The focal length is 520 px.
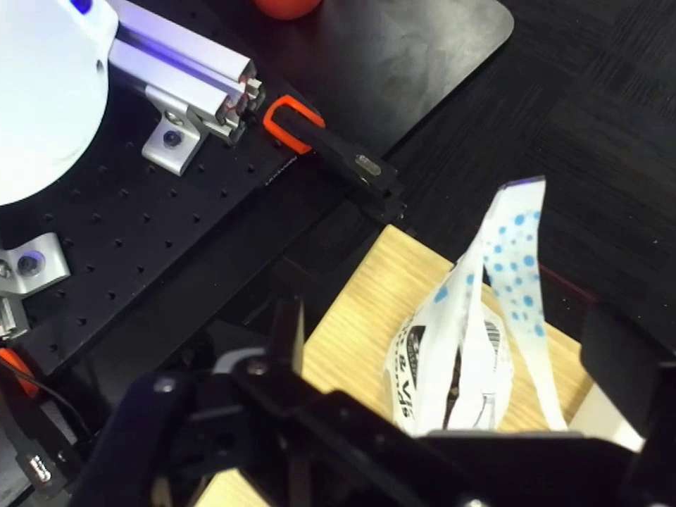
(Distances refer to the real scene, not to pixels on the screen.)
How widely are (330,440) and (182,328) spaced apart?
0.29 m

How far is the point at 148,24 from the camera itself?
13.71 inches

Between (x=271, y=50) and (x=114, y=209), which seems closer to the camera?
(x=114, y=209)

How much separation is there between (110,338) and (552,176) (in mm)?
1035

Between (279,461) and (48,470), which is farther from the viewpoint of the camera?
(48,470)

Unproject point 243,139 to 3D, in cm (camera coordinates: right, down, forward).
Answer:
(-6.6, -8.0, 36.7)

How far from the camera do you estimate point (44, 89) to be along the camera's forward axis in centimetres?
30.6

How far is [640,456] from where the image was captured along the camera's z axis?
7.7 centimetres

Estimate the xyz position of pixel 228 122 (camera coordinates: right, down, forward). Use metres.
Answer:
(-0.074, -0.089, 0.352)

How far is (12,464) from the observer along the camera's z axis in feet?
1.15

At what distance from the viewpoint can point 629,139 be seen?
1.14 m

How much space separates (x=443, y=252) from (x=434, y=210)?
0.10m

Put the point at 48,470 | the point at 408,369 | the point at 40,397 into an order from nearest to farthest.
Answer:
the point at 408,369
the point at 48,470
the point at 40,397

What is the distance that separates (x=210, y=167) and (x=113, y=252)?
8.8 centimetres

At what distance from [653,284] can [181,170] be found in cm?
105.4

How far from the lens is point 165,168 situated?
36.4 cm

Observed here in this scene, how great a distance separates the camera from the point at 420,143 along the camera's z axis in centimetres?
118.2

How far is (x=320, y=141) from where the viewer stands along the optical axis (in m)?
0.33

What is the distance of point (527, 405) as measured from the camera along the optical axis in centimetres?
34.6

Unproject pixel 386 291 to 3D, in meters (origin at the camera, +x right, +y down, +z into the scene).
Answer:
(0.036, 0.028, 0.377)

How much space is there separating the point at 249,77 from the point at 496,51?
0.596 feet

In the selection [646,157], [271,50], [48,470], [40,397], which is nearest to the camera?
[48,470]

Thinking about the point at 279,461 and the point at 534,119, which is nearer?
the point at 279,461
